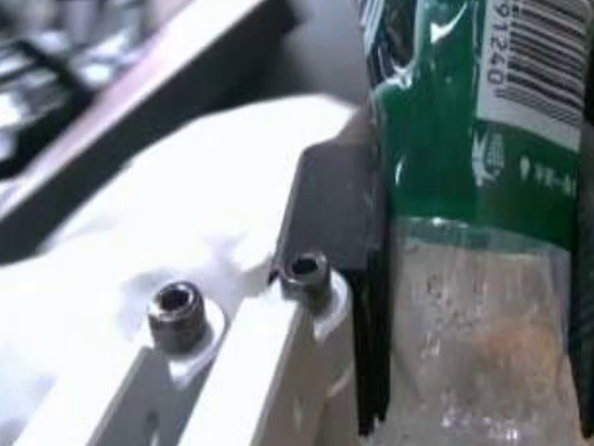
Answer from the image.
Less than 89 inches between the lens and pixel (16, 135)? Yep.
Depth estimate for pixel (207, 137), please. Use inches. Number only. 21.4
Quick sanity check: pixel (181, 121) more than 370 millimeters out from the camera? Yep.
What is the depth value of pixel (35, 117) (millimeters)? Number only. 988
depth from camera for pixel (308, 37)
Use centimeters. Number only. 58.4
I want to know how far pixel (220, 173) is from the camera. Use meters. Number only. 0.509
